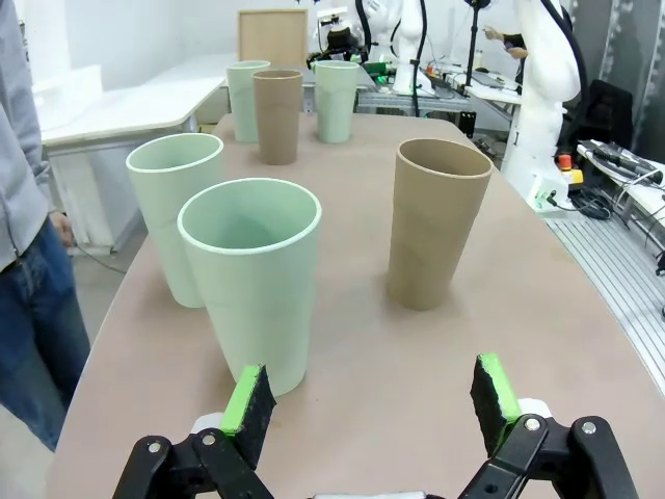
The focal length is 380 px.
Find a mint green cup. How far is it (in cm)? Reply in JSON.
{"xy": [247, 229], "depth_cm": 27.1}
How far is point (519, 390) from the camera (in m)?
0.305
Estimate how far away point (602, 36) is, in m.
2.504
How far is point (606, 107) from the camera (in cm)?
223.6
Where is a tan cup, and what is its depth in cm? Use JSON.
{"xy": [442, 176], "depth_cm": 27.8}
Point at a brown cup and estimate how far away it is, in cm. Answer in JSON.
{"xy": [277, 88], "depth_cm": 56.2}
